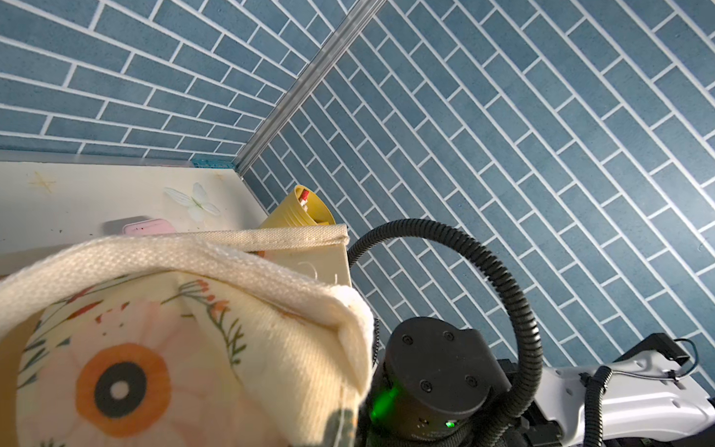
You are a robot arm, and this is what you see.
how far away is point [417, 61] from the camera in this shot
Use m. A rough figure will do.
about 0.75 meters
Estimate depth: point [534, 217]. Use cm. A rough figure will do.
about 74 centimeters
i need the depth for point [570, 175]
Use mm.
about 714 millimeters
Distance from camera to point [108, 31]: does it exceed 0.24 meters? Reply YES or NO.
YES
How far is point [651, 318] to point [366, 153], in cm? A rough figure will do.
about 64 centimeters
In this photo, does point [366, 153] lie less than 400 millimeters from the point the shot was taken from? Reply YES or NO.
NO
